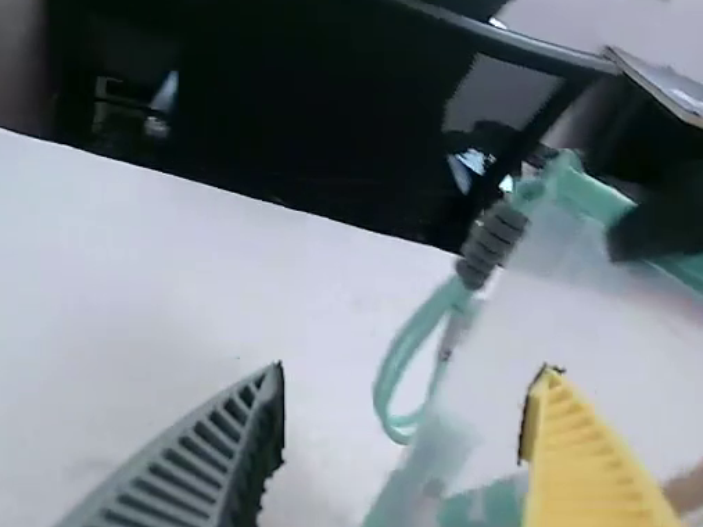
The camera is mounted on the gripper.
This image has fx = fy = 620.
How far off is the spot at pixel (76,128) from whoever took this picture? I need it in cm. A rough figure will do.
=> It's roughly 154 centimetres from the lens.
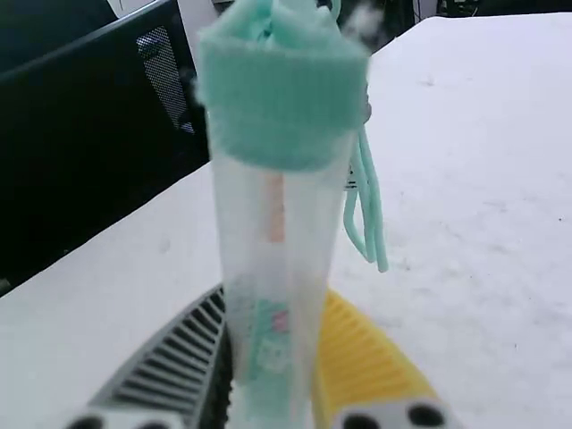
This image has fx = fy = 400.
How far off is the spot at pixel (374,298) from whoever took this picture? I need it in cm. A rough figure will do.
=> It's roughly 27 centimetres from the lens.
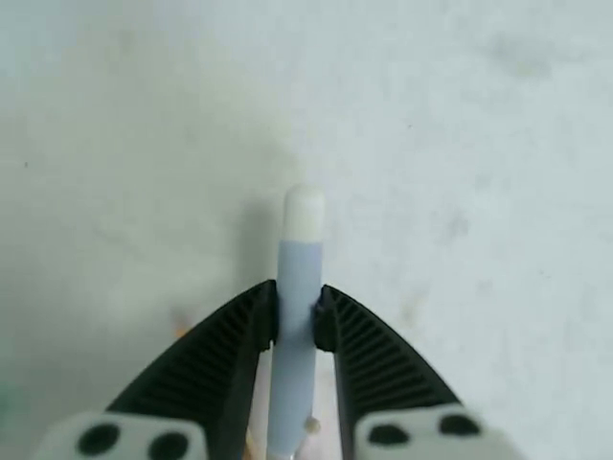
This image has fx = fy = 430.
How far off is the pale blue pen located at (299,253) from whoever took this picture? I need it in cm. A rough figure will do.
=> It's roughly 13 centimetres from the lens.
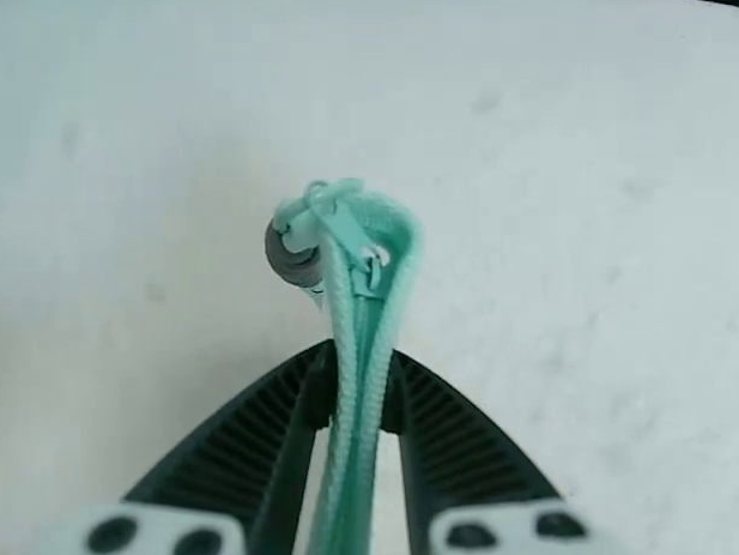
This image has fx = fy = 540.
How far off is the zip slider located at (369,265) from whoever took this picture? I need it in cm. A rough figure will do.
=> It's roughly 14 centimetres from the lens.
